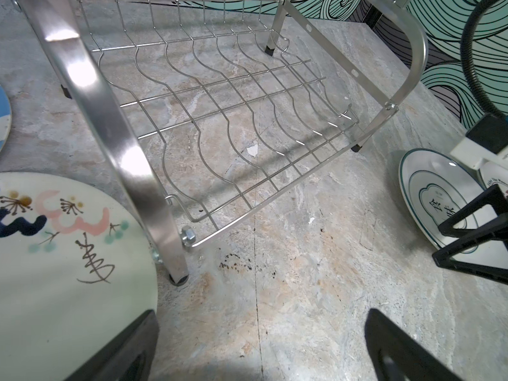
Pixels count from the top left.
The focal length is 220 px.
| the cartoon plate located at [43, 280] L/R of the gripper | left |
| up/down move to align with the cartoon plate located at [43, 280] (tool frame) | down by 34 mm |
